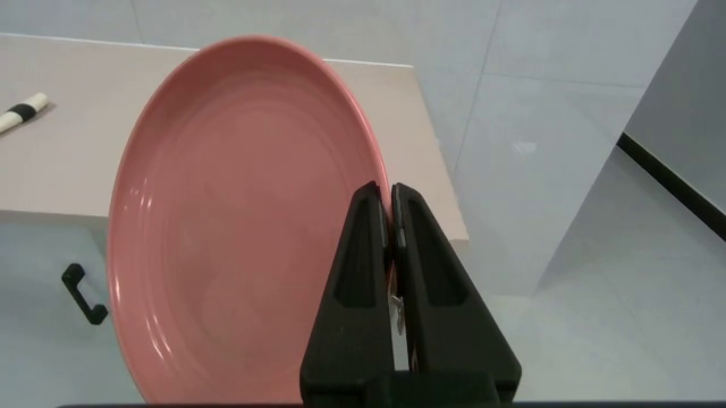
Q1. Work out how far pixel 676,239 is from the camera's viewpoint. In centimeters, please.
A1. around 144.5 cm

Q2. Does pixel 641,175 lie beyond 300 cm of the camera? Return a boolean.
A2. false

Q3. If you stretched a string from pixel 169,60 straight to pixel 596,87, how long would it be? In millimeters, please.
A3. around 993 mm

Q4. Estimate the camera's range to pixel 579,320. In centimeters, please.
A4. around 118.3 cm

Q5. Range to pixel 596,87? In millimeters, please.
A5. around 894 mm

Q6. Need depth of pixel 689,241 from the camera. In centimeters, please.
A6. around 143.8 cm

